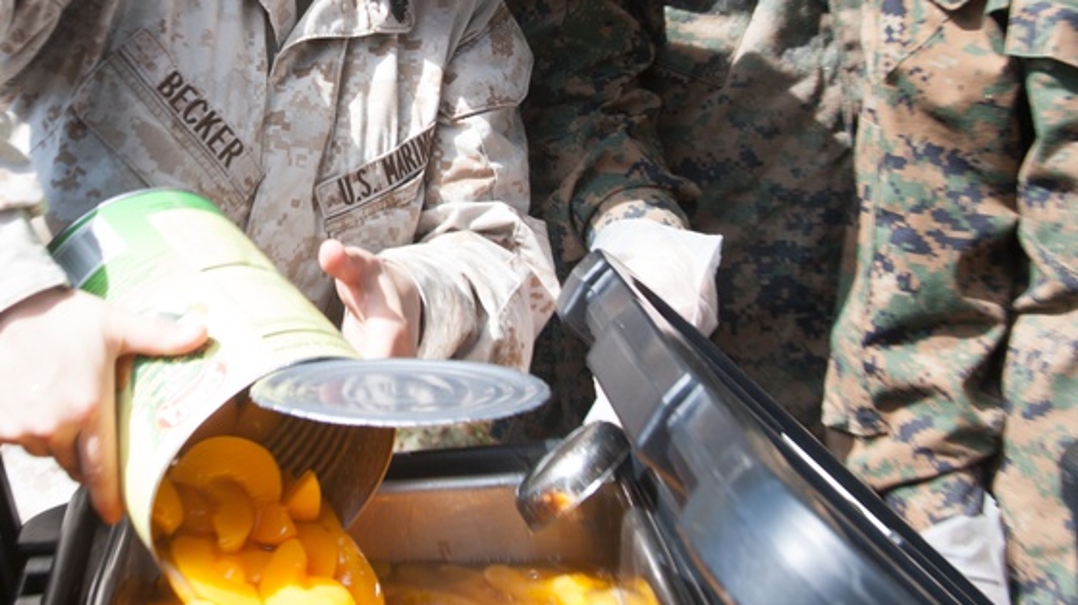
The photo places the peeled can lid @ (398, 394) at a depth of 99 centimeters.
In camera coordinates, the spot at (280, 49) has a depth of 142 centimeters.
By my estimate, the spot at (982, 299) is 146 centimeters from the camera.
